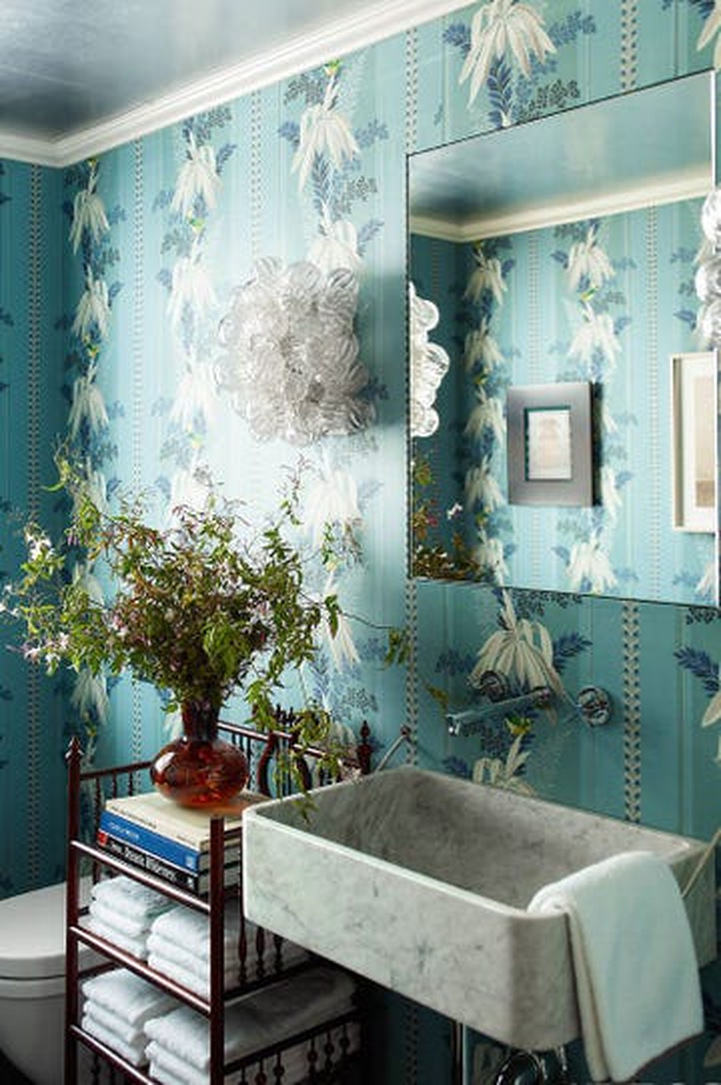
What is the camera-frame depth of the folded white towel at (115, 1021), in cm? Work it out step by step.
Edges: (82, 1007), (142, 1039)
True span across the view ≈ 14.1 cm
Span in pixels = √((142 − 82)² + (1039 − 1007)²) = 68 px
Focal length ≈ 1140 px
Depth = focal length × true span ÷ span in pixels = 1140 × 14.1 ÷ 68 = 236.4 cm
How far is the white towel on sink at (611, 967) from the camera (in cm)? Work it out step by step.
Edges: (590, 864), (663, 1054)
True span across the view ≈ 27.5 cm
Span in pixels = √((663 − 590)² + (1054 − 864)²) = 204 px
Depth = focal length × true span ÷ span in pixels = 1140 × 27.5 ÷ 204 = 153.7 cm
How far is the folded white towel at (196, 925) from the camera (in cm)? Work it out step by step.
Edges: (151, 931), (240, 926)
True span across the view ≈ 17.2 cm
Span in pixels = √((240 − 151)² + (931 − 926)²) = 89 px
Depth = focal length × true span ÷ span in pixels = 1140 × 17.2 ÷ 89 = 220.3 cm
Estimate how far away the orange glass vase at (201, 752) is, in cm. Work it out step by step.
Edges: (199, 703), (199, 809)
True span across the view ≈ 21.5 cm
Span in pixels = 809 − 703 = 106 px
Depth = focal length × true span ÷ span in pixels = 1140 × 21.5 ÷ 106 = 231.2 cm
